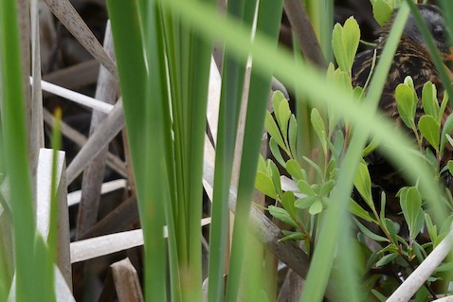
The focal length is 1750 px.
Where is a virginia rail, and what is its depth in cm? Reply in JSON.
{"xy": [420, 76], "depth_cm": 99.3}
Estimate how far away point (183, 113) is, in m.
0.727
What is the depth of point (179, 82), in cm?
72.9
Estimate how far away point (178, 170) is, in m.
0.731
